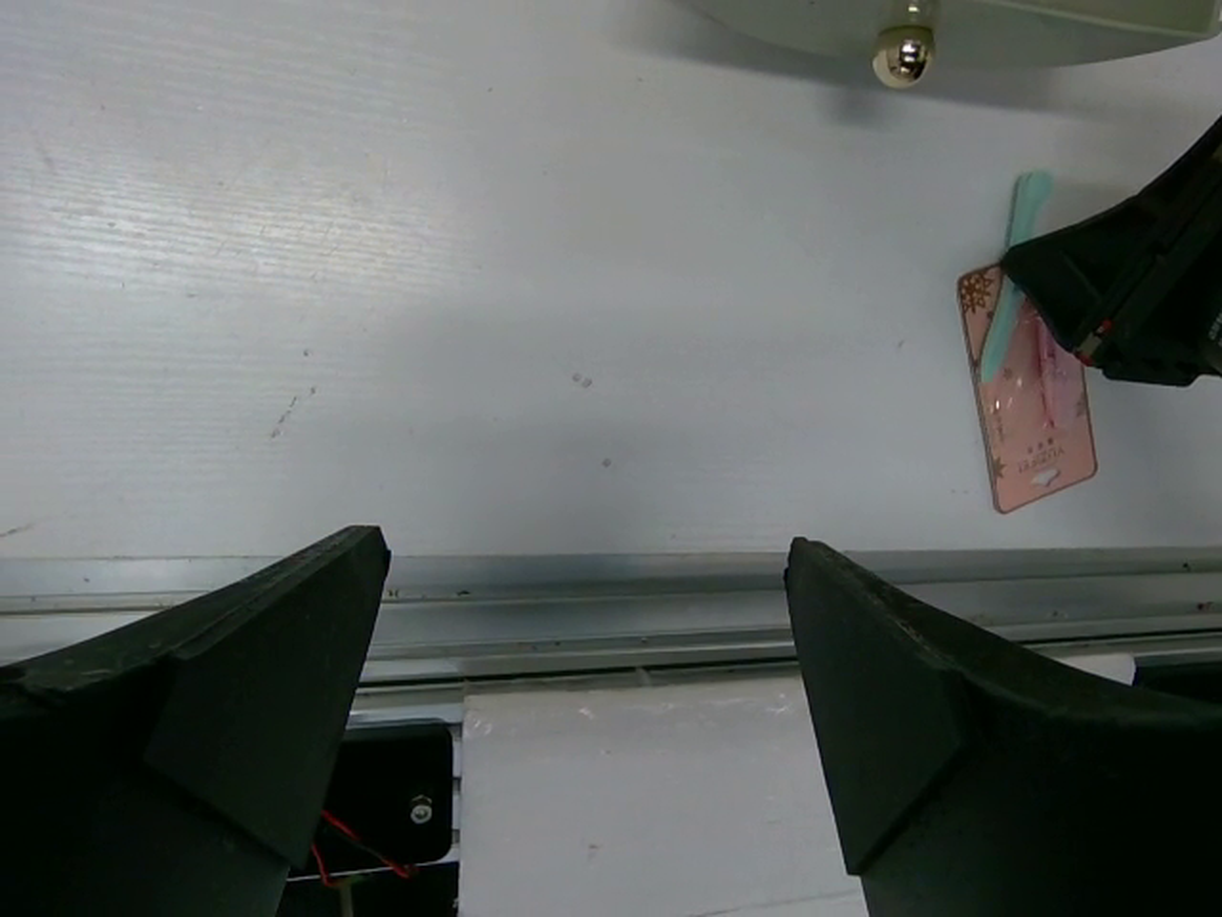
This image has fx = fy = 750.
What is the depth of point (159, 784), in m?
0.08
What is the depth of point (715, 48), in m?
0.33
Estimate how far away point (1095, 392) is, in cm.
41.4
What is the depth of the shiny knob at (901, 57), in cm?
28.0
